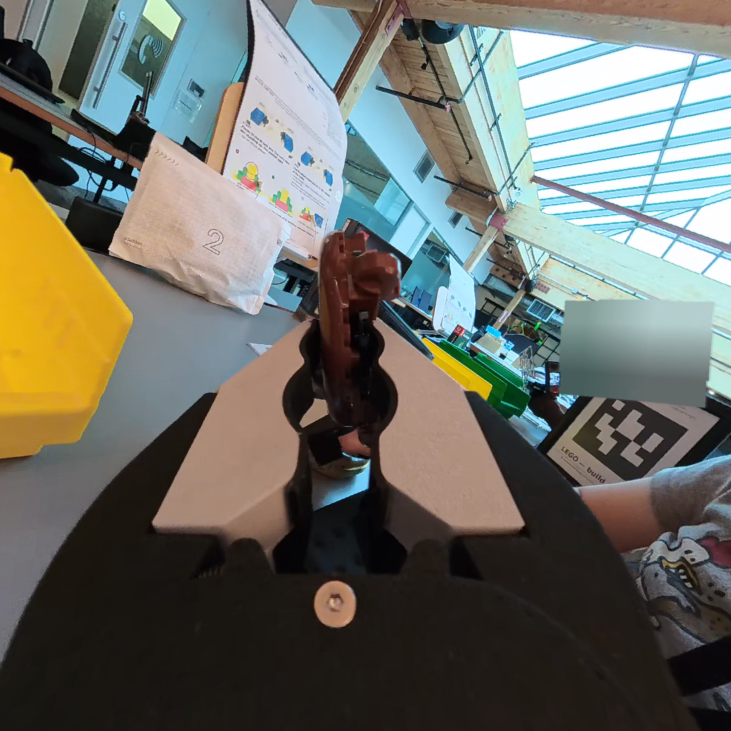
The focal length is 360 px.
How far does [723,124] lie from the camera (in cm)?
488.8

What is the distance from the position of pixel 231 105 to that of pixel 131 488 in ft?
2.326

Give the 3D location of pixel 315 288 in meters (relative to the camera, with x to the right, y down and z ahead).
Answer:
(-0.121, -0.182, 0.837)

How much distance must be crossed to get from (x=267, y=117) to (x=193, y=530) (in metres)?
0.759

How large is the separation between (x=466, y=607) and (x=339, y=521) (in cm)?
24.6

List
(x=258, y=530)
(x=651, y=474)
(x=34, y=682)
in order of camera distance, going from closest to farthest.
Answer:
1. (x=34, y=682)
2. (x=258, y=530)
3. (x=651, y=474)

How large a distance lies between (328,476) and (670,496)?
0.352 metres

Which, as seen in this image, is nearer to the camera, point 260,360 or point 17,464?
point 260,360

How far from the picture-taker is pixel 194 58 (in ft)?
12.027

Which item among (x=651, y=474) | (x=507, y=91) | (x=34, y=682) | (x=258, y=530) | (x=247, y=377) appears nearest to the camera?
(x=34, y=682)

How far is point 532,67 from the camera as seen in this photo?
4.787m

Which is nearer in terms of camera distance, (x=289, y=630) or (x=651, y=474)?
(x=289, y=630)

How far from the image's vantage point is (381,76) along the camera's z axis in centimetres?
480.5

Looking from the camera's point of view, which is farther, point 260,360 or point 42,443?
point 42,443

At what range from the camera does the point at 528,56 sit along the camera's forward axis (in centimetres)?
464.9

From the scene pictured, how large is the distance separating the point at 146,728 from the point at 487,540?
0.172 feet

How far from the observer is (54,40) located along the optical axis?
113.17 inches

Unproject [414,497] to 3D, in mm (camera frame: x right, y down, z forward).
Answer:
(9, 25, 70)

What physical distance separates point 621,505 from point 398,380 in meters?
0.452

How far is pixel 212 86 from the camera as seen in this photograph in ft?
12.937

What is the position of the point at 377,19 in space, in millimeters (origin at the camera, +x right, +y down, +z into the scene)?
(92, -2986, 3022)

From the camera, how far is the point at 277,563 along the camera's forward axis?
214mm

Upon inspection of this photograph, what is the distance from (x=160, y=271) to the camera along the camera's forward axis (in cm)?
53.1
